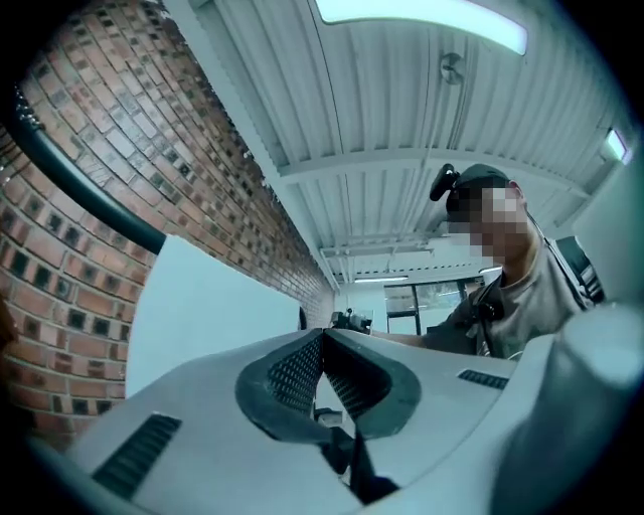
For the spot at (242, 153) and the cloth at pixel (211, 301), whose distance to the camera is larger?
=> the spot at (242, 153)
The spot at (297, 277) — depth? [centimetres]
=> around 159.4 centimetres
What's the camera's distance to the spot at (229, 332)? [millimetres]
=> around 198 millimetres
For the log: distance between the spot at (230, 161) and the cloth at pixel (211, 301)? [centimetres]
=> around 85.0 centimetres
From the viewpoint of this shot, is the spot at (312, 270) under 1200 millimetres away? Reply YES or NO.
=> NO
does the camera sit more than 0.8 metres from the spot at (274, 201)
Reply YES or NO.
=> YES
